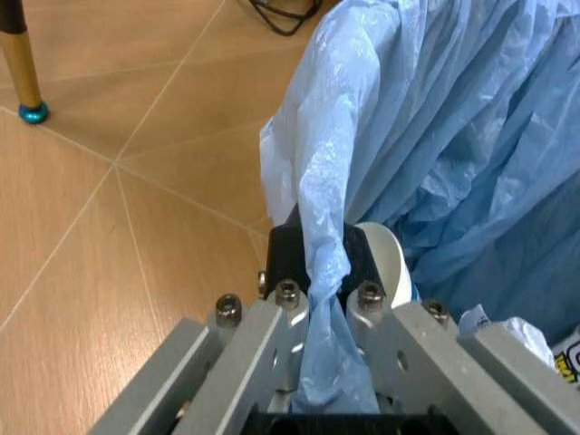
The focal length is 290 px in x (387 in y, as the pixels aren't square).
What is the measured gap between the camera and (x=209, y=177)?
1.382 ft

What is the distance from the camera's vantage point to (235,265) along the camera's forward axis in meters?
0.375

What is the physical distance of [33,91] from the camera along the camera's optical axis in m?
0.366

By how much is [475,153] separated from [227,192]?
31.3 centimetres

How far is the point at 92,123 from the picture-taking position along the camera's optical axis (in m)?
0.410

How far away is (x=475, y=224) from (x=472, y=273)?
0.030 metres

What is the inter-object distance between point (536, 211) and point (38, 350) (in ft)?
1.406

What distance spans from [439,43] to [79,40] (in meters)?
0.550

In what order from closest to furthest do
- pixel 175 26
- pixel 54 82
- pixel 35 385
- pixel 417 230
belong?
pixel 417 230 → pixel 35 385 → pixel 54 82 → pixel 175 26

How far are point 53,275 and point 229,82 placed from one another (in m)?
0.338

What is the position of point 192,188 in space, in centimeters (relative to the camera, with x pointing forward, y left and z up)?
(40.6, 13.3, 3.2)

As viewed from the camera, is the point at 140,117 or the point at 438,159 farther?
the point at 140,117

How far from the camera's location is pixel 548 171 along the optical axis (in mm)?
167

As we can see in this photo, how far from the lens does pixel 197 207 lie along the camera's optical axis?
39.5cm

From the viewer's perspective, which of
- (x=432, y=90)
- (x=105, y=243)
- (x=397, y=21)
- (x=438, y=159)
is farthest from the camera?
(x=105, y=243)

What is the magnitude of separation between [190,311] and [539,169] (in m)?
0.325

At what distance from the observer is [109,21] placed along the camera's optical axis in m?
0.505

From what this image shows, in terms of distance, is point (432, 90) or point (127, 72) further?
point (127, 72)

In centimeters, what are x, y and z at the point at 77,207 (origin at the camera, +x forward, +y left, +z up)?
(35.5, 25.8, 1.2)

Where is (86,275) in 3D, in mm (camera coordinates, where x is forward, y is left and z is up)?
(326, 227, -46)

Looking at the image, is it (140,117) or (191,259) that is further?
(140,117)

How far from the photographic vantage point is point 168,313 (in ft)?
1.087

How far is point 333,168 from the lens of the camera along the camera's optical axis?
9.4 centimetres
